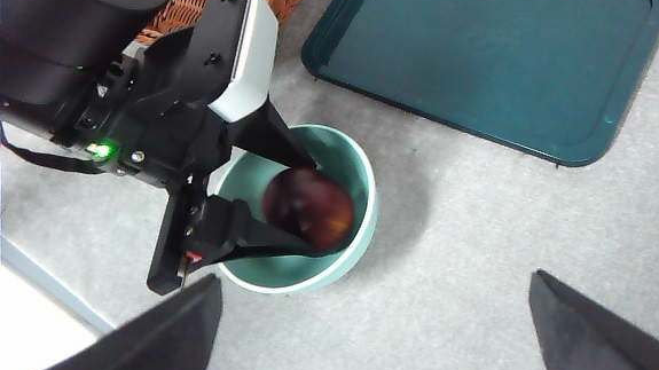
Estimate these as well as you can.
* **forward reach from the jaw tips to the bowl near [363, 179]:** 21.0 centimetres
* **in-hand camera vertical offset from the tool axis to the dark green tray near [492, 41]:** 1.4 centimetres up
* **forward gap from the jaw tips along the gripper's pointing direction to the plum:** 19.3 centimetres
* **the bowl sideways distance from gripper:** 0.8 centimetres left
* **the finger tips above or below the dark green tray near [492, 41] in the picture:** Below
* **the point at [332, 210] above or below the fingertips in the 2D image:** Above
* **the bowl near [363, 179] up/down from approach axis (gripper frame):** 6.0 centimetres down
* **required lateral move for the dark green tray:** Right
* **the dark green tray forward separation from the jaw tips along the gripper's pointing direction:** 31.6 centimetres
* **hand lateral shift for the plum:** 4.3 centimetres left
